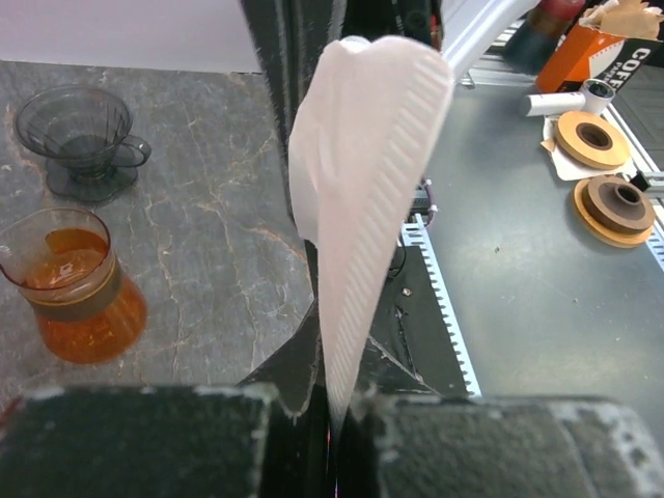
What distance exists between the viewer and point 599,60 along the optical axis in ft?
2.332

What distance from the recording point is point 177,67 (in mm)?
639

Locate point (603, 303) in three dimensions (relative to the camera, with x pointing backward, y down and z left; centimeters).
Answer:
(-55.4, 6.9, -34.1)

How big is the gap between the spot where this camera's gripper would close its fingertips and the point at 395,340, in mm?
338

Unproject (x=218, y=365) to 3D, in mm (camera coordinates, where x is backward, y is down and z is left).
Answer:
(-423, 110, 107)

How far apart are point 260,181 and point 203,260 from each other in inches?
5.19

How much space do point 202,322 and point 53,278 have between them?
0.455 feet

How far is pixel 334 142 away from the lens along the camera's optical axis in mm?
88

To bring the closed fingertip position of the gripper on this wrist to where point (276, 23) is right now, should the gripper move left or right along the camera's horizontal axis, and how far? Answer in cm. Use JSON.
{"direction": "left", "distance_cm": 1.8}

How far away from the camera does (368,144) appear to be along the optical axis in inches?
3.01

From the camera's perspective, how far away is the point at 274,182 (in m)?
0.560

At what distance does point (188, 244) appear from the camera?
0.487 meters

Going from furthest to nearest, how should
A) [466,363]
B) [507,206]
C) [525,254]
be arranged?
1. [507,206]
2. [525,254]
3. [466,363]

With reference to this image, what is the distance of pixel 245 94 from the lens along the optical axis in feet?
2.085

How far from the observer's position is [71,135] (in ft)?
1.597

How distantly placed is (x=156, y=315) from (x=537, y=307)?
1.402ft

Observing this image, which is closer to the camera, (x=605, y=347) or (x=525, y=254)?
(x=605, y=347)

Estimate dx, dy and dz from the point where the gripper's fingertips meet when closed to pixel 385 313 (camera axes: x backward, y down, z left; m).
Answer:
(-0.338, 0.052, -0.058)

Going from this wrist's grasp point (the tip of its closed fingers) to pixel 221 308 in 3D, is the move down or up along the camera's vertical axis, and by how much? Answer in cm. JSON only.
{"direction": "down", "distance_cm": 4.2}

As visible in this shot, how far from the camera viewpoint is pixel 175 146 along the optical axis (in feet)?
1.833

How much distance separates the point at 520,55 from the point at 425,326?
23.13 inches

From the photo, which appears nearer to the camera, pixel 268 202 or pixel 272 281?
pixel 272 281

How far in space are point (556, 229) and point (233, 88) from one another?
492 millimetres

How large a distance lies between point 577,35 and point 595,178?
0.795 feet

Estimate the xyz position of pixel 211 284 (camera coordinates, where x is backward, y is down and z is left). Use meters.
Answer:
(-0.468, 0.037, 0.126)

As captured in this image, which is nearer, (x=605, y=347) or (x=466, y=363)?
(x=466, y=363)

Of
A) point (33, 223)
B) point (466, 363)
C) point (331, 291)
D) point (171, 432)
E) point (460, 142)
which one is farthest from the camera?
point (460, 142)
